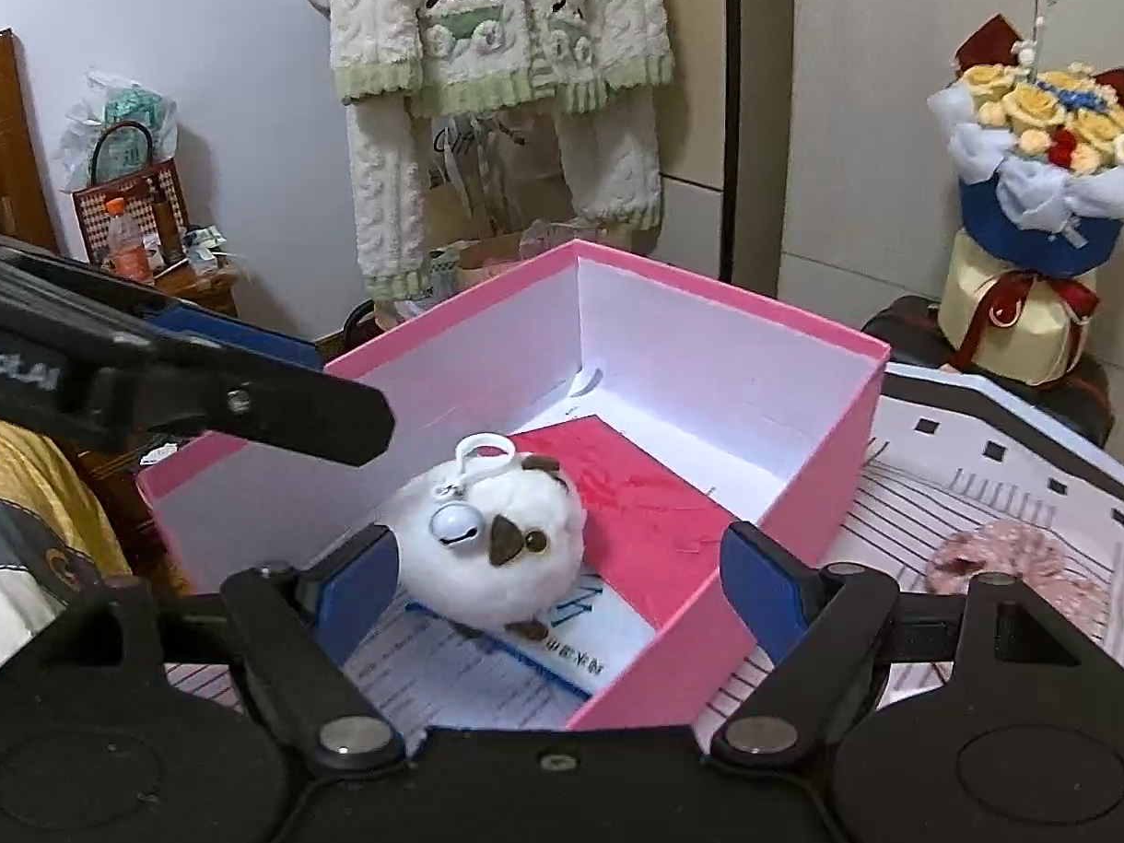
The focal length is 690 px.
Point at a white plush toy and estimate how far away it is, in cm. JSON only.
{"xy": [485, 532], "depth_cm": 26.2}
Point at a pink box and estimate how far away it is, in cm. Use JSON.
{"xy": [752, 394], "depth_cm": 37.6}
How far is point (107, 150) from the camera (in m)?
1.081
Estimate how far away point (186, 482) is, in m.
0.272
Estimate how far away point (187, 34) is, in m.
1.162
